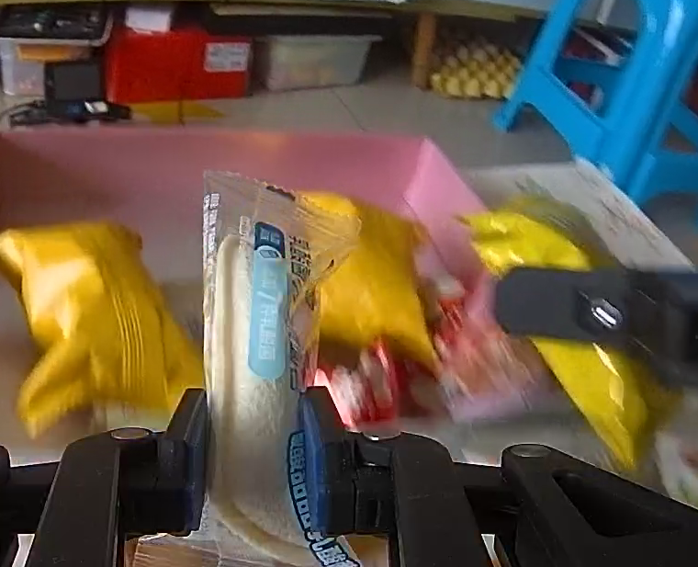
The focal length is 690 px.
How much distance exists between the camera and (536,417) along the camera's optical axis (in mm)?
255

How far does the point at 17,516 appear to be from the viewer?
0.279 feet

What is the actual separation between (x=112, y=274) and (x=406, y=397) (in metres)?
0.12

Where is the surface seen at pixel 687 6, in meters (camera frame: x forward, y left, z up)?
(0.891, -0.527, 0.403)

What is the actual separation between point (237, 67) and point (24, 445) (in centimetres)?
94.7

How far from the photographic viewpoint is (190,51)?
1018mm

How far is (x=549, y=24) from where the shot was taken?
1151 millimetres

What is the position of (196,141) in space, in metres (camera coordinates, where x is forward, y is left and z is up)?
(0.350, 0.080, 0.074)

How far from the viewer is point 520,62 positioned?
145.6 centimetres

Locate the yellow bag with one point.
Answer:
(618, 398)

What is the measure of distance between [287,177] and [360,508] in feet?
0.98

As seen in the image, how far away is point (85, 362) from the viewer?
0.670 ft

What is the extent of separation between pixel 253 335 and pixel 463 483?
64 mm

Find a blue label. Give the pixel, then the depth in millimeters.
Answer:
(262, 338), 143 millimeters

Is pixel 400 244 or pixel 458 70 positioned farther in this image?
pixel 458 70

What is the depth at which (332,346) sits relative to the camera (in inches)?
10.59

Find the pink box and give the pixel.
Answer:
(189, 163)

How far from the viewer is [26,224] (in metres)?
0.32

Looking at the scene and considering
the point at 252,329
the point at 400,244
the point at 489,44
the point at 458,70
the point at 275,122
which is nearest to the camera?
the point at 252,329

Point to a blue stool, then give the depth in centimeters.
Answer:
(647,64), 96.3 centimeters

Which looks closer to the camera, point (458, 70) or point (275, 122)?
point (275, 122)
